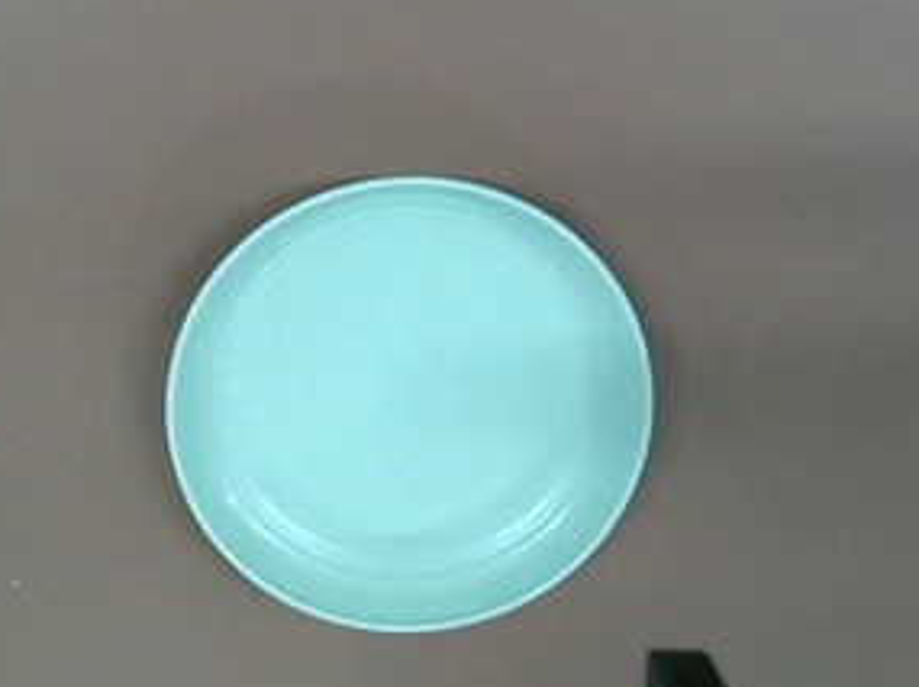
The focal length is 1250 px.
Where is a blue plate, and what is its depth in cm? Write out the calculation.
Location: (414, 378)
Edge pixels: (169, 404), (652, 404)
Apparent span = 652 - 169 = 483 px
True span ≈ 19.7 cm
Depth = focal length * true span / apparent span = 1250 * 19.7 / 483 = 51.0 cm
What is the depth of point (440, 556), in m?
0.54
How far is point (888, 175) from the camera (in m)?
0.51
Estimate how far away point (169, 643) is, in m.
0.56
